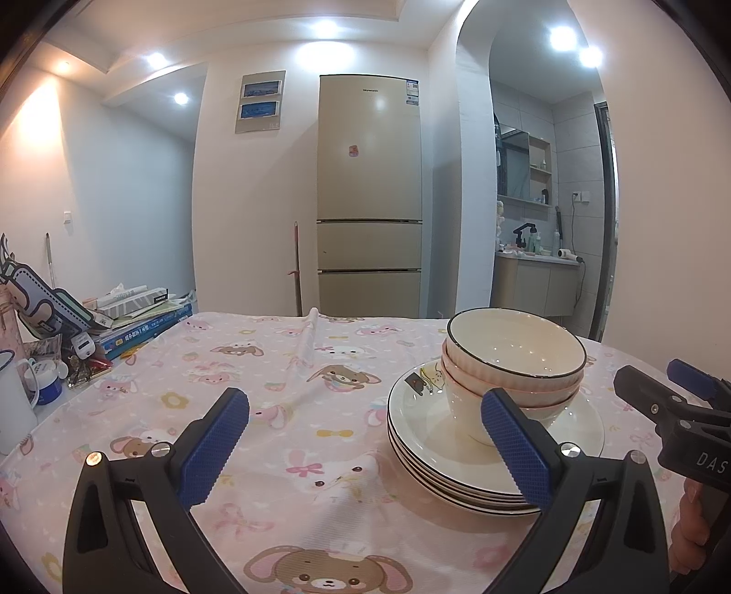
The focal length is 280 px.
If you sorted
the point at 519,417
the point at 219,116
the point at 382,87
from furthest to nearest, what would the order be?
the point at 219,116 → the point at 382,87 → the point at 519,417

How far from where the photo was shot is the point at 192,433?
7.0 centimetres

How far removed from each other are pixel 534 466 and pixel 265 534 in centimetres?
17.0

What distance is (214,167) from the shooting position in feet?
5.09

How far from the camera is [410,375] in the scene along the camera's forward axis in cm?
27.1

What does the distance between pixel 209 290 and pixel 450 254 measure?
5.365 ft

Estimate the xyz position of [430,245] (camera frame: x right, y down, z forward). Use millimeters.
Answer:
(461, -444, 1905)

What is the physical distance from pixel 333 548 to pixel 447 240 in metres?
1.69

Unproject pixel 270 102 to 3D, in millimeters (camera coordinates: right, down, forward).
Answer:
(-648, -1417, 1466)

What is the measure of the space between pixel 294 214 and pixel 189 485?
182.4 cm

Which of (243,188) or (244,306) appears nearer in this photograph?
(243,188)

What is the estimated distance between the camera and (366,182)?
4.128ft

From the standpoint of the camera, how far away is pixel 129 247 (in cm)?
211.8

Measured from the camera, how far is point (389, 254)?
1.37 metres

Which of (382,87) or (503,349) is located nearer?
(503,349)

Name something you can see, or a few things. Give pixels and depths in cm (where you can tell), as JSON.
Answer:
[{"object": "cartoon cut-out", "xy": [47, 298]}, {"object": "fridge", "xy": [368, 197], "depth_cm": 127.8}, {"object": "white mug", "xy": [14, 407]}, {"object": "tablecloth", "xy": [293, 379], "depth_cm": 34.8}]

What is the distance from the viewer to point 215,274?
68.76 inches

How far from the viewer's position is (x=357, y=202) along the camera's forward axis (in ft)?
4.20
